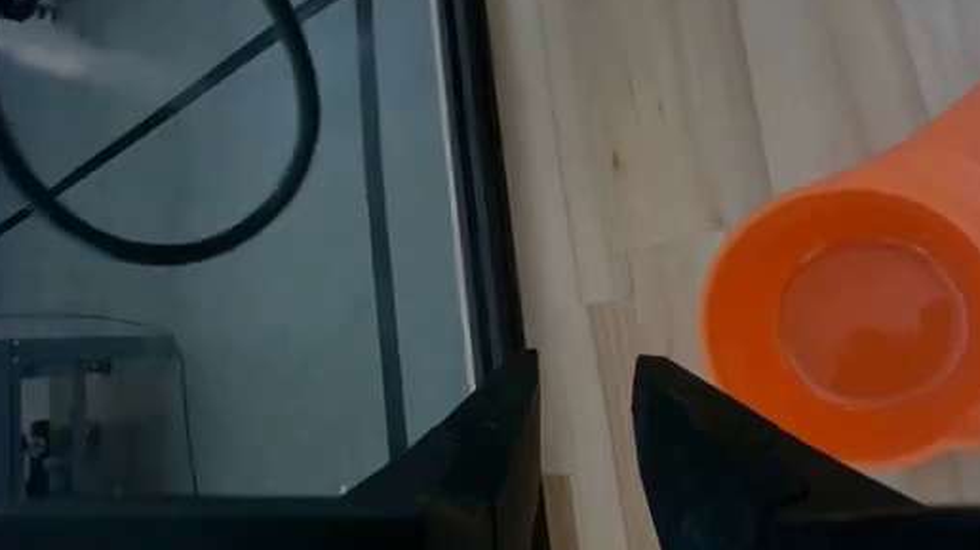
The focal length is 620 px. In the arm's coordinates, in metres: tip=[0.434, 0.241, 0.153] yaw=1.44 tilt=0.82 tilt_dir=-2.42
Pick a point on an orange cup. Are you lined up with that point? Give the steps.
Orange cup: at (880, 316)
Where the gripper would land if lowered straight down: (831, 377)
Gap right in the picture ~ 0.017 m
Gap up in the picture ~ 0.021 m
Picture right, in the arm's axes = (cos(yaw), sin(yaw)) = (cos(1.44), sin(1.44)) = (0.130, 0.991)
Picture up, in the arm's axes = (-sin(yaw), cos(yaw)) = (-0.991, 0.130)
Move = gap right * picture right + gap up * picture up = 0.017 * (0.130, 0.991) + 0.021 * (-0.991, 0.130) = (-0.019, 0.020) m
Goal = tip + move = (0.434, 0.241) + (-0.019, 0.020) = (0.415, 0.261) m
Length of the move = sqrt((-0.019)**2 + 0.020**2) = 0.028 m
Lined up (within 0.02 m)? 0.028 >= 0.02, so no
